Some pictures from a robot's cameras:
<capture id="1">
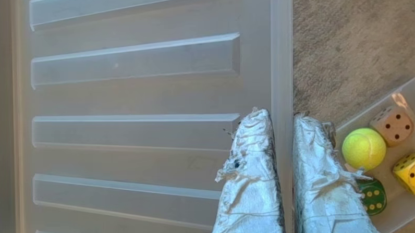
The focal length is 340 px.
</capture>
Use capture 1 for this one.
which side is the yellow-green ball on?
Right
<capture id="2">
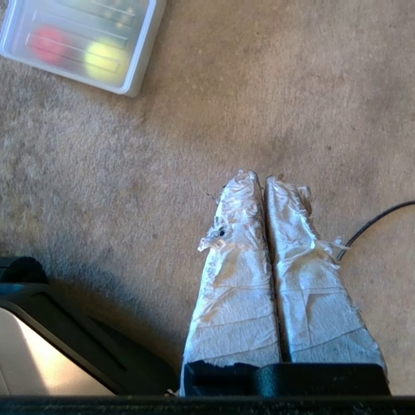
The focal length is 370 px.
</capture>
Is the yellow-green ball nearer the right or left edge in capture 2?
Left
